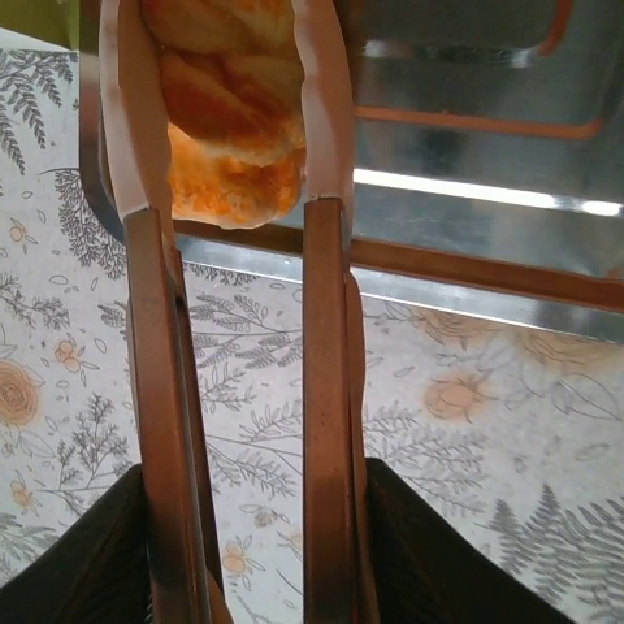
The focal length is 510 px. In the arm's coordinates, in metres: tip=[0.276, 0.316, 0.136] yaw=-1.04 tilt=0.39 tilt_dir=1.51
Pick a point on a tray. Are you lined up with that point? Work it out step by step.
Tray: pixel (451, 268)
Where the gripper would land: (255, 486)
Error right in the image ≈ 0.037 m
Error up in the image ≈ 0.024 m
Image right, in the arm's axes = (cos(yaw), sin(yaw)) = (cos(-1.04), sin(-1.04)) = (0.506, -0.862)
Image up, in the arm's axes = (-sin(yaw), cos(yaw)) = (0.862, 0.506)
Move = error right × image right + error up × image up = 0.037 × (0.506, -0.862) + 0.024 × (0.862, 0.506) = (0.039, -0.020) m
Target = tip + move = (0.276, 0.316) + (0.039, -0.020) = (0.315, 0.296) m
Distance to move = √(0.039² + (-0.020)²) = 0.044 m
Lined up (within 0.02 m)? 0.044 ≥ 0.02, so no
